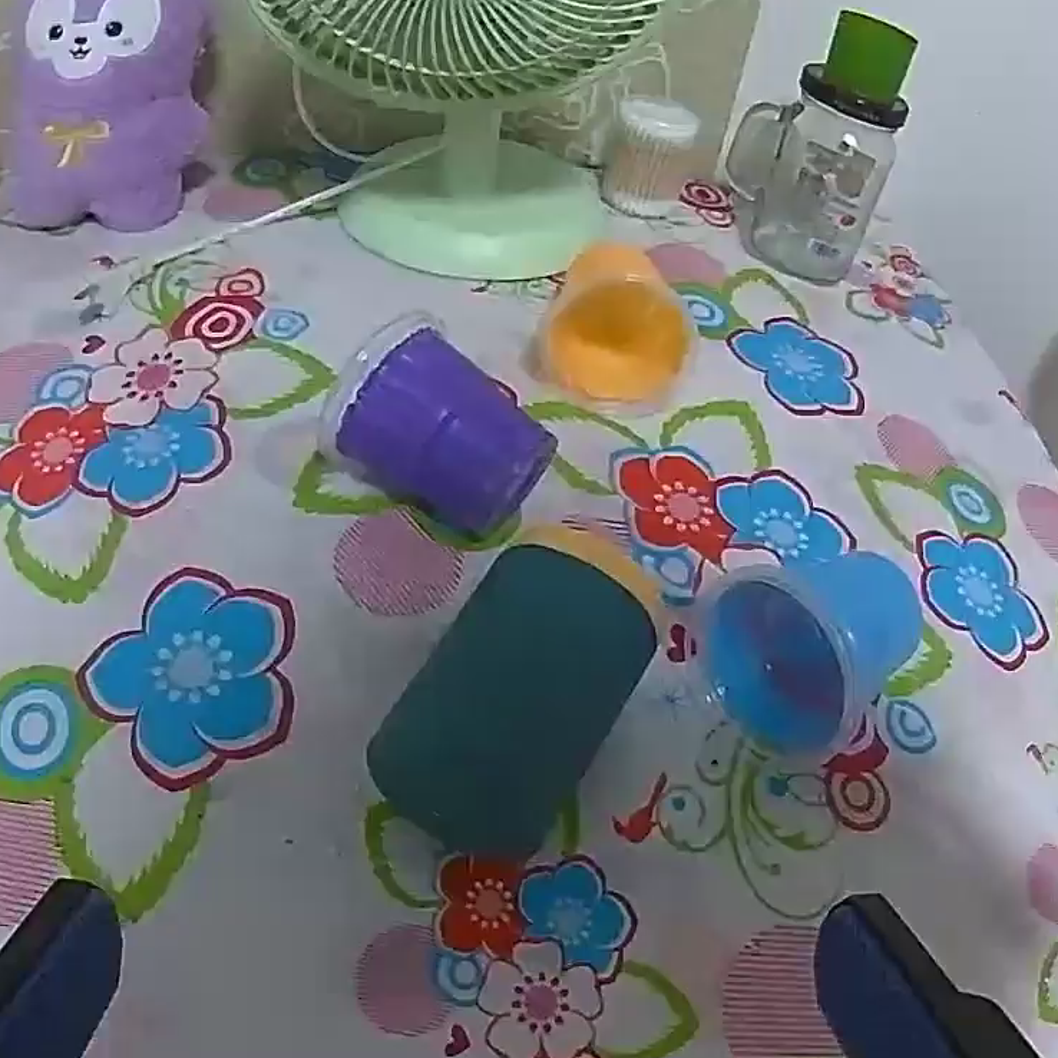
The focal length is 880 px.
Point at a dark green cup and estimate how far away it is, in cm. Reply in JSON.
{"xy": [512, 703], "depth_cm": 27.9}
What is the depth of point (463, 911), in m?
0.291
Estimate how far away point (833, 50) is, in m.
0.421
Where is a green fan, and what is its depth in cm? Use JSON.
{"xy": [462, 0], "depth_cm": 31.8}
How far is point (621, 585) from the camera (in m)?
0.303
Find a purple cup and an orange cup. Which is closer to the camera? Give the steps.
Purple cup: pixel (440, 437), depth ≈ 34.3 cm
Orange cup: pixel (615, 337), depth ≈ 42.4 cm
Comparison: 34.3 < 42.4
Closer to the camera: purple cup
